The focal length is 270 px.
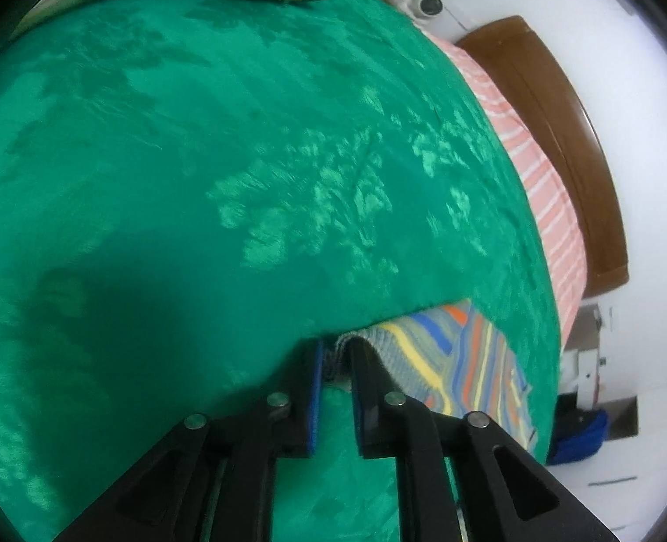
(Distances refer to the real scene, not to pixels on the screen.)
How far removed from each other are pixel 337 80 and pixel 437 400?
0.832ft

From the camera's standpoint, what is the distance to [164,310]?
0.08 m

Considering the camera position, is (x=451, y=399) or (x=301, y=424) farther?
(x=451, y=399)

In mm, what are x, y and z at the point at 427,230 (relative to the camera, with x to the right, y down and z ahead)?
(73, -32, 203)

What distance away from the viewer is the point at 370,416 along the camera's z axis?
6.9cm

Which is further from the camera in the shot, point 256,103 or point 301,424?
point 256,103

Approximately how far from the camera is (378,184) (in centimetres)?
17.5

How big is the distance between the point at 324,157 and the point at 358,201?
0.109 feet

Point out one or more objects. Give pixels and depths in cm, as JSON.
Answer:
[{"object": "striped knit sweater", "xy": [447, 360], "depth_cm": 18.1}, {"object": "green brocade bedspread", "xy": [206, 206], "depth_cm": 9.9}]

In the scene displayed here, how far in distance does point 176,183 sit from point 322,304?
85 millimetres

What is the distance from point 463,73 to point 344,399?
3.909ft

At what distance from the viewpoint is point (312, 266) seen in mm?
127

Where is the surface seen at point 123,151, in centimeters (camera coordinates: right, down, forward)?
(-8.4, -4.9, 7.7)

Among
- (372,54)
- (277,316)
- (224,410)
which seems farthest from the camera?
(372,54)

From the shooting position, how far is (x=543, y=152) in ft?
3.34

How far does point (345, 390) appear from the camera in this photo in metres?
0.12

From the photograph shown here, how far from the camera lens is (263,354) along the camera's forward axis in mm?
103

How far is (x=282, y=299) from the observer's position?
114 mm
